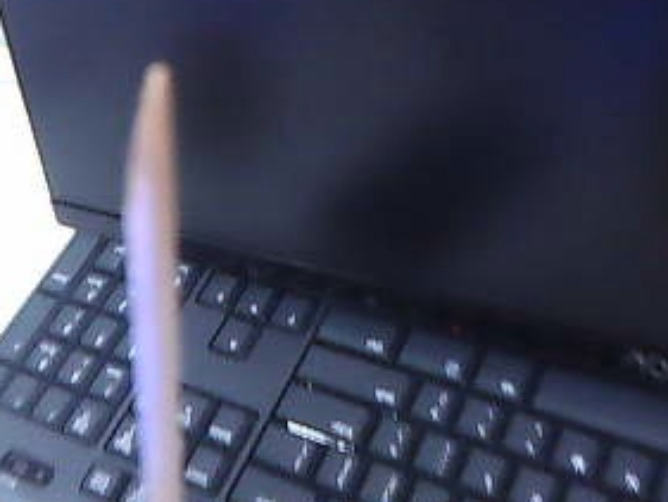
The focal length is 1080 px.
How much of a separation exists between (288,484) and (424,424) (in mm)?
58

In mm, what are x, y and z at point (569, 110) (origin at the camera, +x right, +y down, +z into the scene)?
(73, -43, 333)

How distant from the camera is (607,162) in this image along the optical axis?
0.339m

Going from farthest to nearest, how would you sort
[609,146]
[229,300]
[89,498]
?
1. [229,300]
2. [89,498]
3. [609,146]

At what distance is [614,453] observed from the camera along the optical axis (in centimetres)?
40.1

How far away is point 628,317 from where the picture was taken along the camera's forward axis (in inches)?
14.70

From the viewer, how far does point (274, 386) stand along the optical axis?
45.4 cm

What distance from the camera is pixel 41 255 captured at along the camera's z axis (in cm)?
61.2

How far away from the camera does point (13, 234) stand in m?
0.632

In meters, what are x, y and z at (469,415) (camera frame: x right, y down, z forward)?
(0.052, 0.063, 0.424)

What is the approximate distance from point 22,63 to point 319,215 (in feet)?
0.471

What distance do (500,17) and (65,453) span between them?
0.866 feet

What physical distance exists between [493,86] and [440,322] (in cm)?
13.7

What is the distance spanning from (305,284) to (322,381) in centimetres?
4.1

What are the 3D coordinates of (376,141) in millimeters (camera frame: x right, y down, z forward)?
(15, -38, 377)

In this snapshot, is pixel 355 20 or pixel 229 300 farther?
pixel 229 300

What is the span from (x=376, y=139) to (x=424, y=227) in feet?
0.126

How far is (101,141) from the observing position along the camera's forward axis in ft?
1.478

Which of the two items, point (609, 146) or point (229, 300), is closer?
point (609, 146)

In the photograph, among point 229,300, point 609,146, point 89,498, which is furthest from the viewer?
point 229,300

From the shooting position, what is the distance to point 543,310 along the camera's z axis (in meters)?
0.390

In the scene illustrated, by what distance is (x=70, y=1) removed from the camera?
0.408 m
